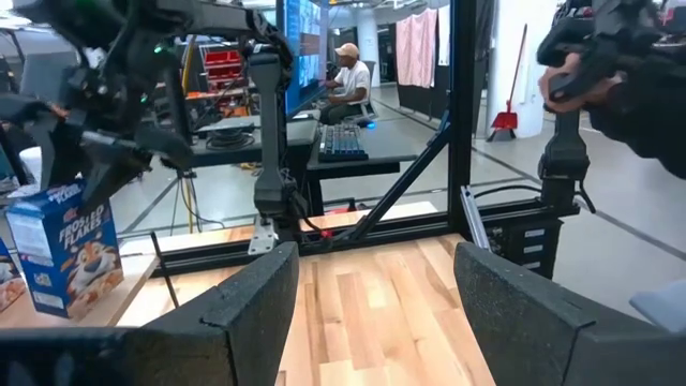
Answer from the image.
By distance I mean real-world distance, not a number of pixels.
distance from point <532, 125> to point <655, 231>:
91.4 in
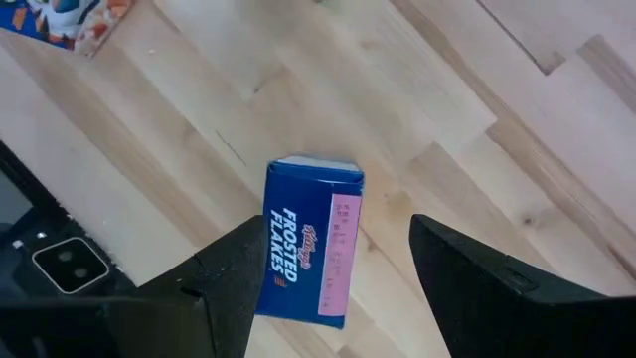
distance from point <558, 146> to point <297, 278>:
8.6 in
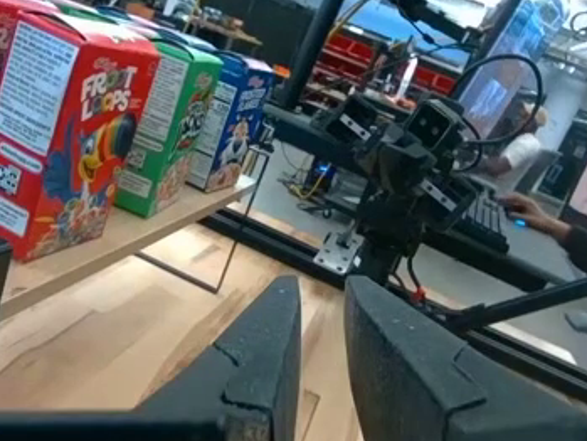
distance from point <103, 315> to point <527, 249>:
39.8 in
